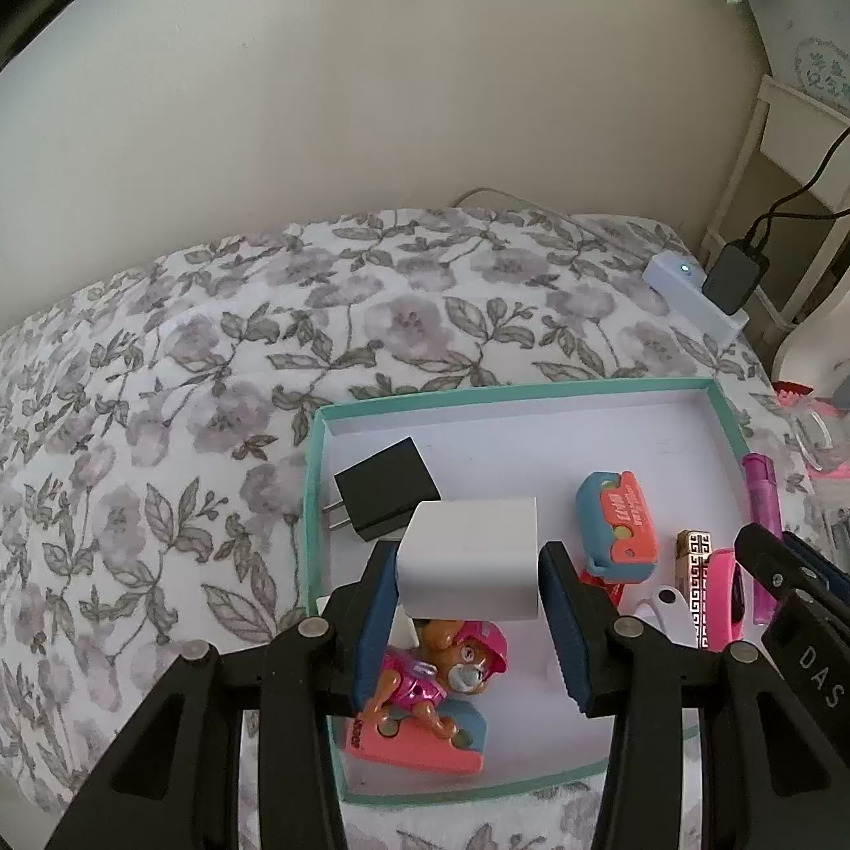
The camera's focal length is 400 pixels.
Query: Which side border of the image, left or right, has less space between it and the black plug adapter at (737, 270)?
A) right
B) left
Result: A) right
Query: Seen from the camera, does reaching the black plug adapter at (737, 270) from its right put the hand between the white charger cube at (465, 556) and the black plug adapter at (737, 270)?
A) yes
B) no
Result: B) no
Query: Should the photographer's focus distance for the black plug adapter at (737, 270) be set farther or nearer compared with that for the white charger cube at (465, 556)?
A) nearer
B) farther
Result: B) farther
